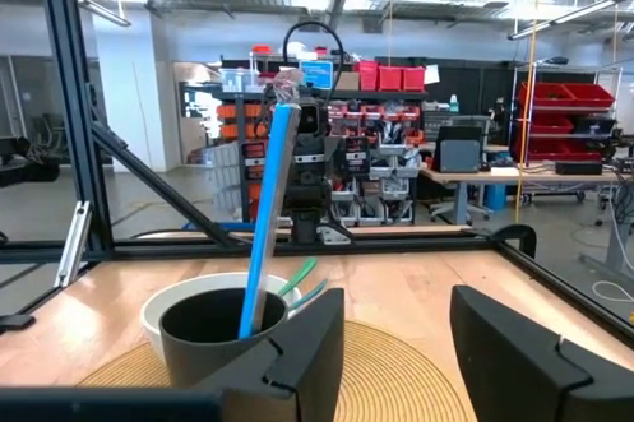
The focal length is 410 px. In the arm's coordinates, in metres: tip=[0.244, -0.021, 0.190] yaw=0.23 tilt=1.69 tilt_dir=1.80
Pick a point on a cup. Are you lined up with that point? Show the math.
Cup: at (199, 323)
Going straight down, the gripper lands: below the image
Gap right in the image: about -0.115 m
Gap up in the image: about 0.149 m
Image right, in the arm's axes = (cos(yaw), sin(yaw)) = (cos(0.23), sin(0.23)) = (0.974, 0.228)
Image up, in the arm's axes = (-sin(yaw), cos(yaw)) = (-0.228, 0.974)
Move = gap right * image right + gap up * image up = -0.115 * (0.974, 0.228) + 0.149 * (-0.228, 0.974) = (-0.146, 0.119) m
Goal = tip + move = (0.244, -0.021) + (-0.146, 0.119) = (0.098, 0.098) m
Length of the move = sqrt((-0.146)^2 + 0.119^2) = 0.188 m
Lined up (within 0.02 m)? 0.188 >= 0.02, so no
